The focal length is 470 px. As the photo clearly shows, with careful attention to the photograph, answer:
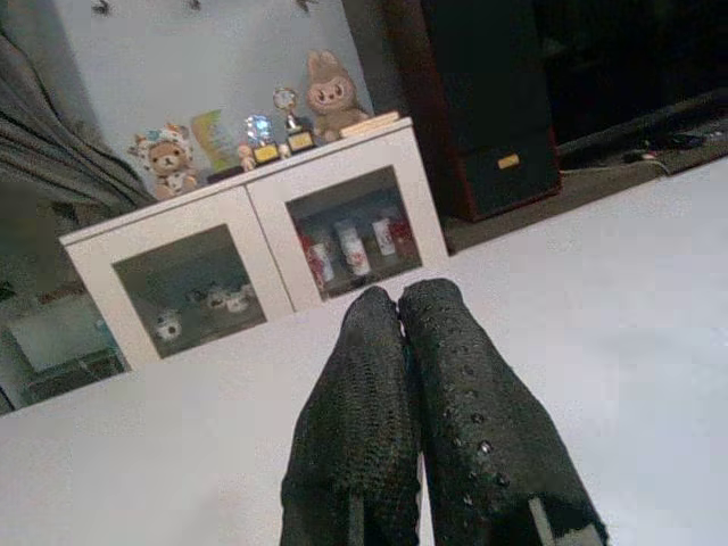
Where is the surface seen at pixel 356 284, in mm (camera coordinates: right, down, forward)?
(-25, 31, 1021)

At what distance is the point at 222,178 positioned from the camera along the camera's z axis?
3.597ft

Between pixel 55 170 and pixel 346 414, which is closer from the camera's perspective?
pixel 346 414

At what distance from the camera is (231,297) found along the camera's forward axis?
0.957 m

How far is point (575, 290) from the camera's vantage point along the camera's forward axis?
0.393 metres

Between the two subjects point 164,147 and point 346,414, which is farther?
point 164,147

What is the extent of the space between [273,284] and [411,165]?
371mm

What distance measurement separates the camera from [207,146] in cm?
108.4

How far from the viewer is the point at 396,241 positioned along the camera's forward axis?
1.030 metres

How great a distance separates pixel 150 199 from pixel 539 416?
1.242m

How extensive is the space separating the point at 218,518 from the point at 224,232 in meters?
0.696

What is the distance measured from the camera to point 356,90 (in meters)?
1.177

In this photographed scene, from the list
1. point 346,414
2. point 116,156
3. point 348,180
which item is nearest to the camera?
point 346,414

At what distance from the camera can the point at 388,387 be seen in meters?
0.066

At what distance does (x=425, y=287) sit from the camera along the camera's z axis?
95 mm

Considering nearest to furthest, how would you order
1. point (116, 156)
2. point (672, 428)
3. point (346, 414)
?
point (346, 414) → point (672, 428) → point (116, 156)

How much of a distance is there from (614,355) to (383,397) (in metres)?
0.284

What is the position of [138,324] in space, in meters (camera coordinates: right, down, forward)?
(-0.455, 0.107, 0.909)

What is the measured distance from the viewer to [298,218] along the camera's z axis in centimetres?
93.3

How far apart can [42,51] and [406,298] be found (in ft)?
4.101

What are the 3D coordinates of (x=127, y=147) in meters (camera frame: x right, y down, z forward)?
(-0.592, -0.305, 1.132)

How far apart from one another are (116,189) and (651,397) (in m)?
1.181

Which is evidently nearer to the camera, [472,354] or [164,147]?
[472,354]
